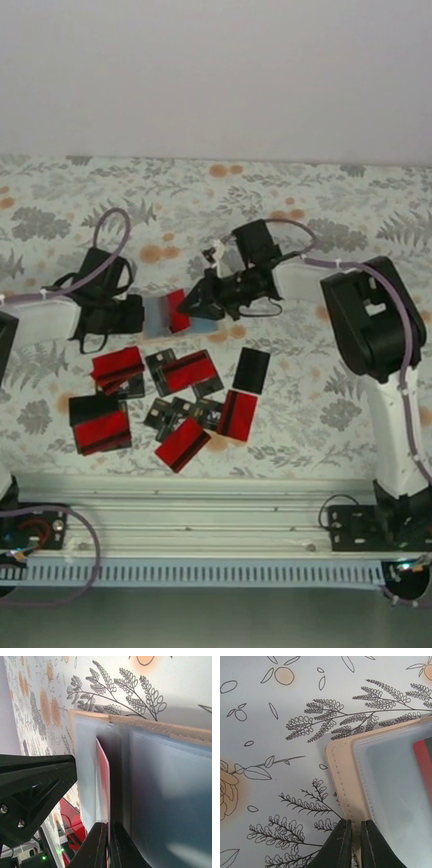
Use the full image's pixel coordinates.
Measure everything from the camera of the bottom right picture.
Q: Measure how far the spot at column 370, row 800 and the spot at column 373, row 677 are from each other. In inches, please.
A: Around 2.7 in
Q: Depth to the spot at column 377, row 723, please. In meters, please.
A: Around 0.104 m
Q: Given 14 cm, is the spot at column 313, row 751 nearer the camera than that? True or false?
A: True
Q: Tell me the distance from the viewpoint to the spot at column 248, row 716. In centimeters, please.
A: Around 9.5 cm
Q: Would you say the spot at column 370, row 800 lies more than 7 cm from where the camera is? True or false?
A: True
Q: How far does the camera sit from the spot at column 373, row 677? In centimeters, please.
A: Around 10.5 cm
